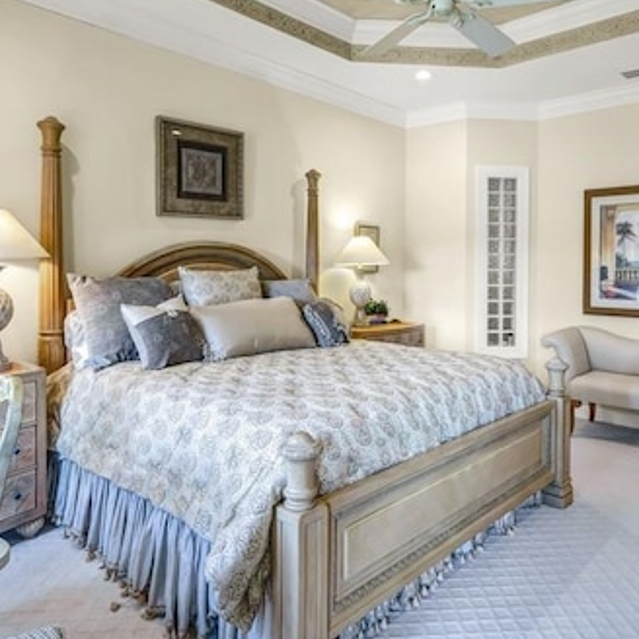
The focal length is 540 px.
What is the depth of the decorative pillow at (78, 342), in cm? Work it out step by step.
Edges: (70, 310), (80, 368)
Physical span ≈ 31.9 cm
Span in pixels = sqrt((80 - 70)^2 + (368 - 310)^2) = 59 px
Distance from the camera = focal length * physical span / span in pixels = 540 * 31.9 / 59 = 292.0 cm
